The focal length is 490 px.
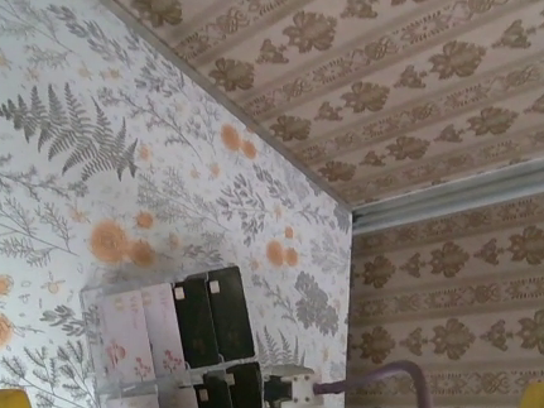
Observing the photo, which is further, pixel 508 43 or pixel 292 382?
pixel 508 43

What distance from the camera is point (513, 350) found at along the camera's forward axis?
2.362 feet

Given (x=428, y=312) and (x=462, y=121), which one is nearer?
(x=462, y=121)

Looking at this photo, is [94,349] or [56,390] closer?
[56,390]

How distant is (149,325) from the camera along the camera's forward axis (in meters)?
0.464

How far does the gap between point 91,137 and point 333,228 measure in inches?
19.06

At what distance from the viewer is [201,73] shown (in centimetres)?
70.9

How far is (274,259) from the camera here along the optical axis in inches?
28.60

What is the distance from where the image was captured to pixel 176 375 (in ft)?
1.504

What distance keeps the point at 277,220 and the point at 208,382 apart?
0.333 m

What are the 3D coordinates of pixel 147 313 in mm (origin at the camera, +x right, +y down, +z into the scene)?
(-120, 105, 465)

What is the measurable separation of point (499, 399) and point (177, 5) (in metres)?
0.699

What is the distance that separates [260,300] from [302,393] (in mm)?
342

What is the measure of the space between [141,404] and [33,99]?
0.315 metres

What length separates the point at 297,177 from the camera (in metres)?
0.828

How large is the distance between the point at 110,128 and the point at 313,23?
28.2 cm

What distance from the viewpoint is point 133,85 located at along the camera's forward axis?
0.592 meters

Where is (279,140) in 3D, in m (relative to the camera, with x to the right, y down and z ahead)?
(0.012, -0.104, 0.828)

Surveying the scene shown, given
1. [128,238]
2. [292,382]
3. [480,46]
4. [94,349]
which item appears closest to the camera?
[292,382]

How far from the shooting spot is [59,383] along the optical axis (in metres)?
0.433

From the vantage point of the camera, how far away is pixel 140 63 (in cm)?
60.9

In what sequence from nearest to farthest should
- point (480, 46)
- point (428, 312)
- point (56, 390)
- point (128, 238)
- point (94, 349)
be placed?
point (56, 390), point (94, 349), point (128, 238), point (480, 46), point (428, 312)

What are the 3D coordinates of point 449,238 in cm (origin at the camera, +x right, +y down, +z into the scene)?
(31.7, 6.1, 87.7)
